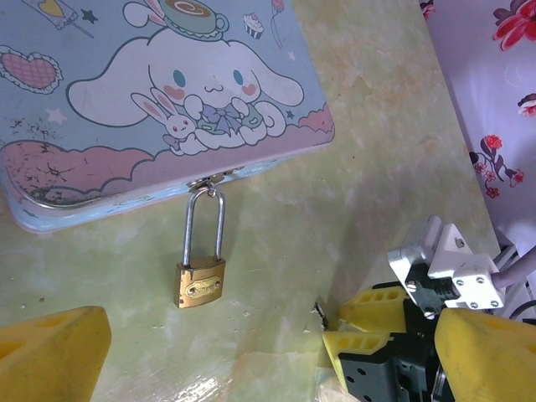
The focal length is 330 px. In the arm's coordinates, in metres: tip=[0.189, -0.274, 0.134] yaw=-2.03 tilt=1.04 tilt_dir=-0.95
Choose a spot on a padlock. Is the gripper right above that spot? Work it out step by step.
Padlock: at (199, 284)
Spot straight below the gripper: (136, 309)
Error right in the picture ≈ 0.029 m
Error up in the picture ≈ 0.016 m
Picture right, in the arm's axes = (cos(yaw), sin(yaw)) = (cos(-2.03), sin(-2.03)) = (-0.443, -0.896)
Picture up, in the arm's axes = (-sin(yaw), cos(yaw)) = (0.896, -0.443)
Move = error right * picture right + error up * picture up = 0.029 * (-0.443, -0.896) + 0.016 * (0.896, -0.443) = (0.001, -0.033) m
New position = tip + move = (0.189, -0.274) + (0.001, -0.033) = (0.190, -0.307) m
Length of the move = sqrt(0.001^2 + (-0.033)^2) = 0.033 m
Lined up (within 0.02 m)? 0.033 >= 0.02, so no
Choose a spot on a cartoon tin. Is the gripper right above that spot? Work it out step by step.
Cartoon tin: at (167, 100)
Spot straight below the gripper: (136, 309)
Error right in the picture ≈ -0.024 m, after correcting for the viewing angle (in raw pixels, the point is right of the landing spot)
Error up in the picture ≈ 0.084 m
Picture right, in the arm's axes = (cos(yaw), sin(yaw)) = (cos(-2.03), sin(-2.03)) = (-0.443, -0.896)
Picture up, in the arm's axes = (-sin(yaw), cos(yaw)) = (0.896, -0.443)
Move = error right * picture right + error up * picture up = -0.024 * (-0.443, -0.896) + 0.084 * (0.896, -0.443) = (0.086, -0.016) m
New position = tip + move = (0.189, -0.274) + (0.086, -0.016) = (0.275, -0.290) m
Length of the move = sqrt(0.086^2 + (-0.016)^2) = 0.087 m
Lined up (within 0.02 m)? 0.087 >= 0.02, so no
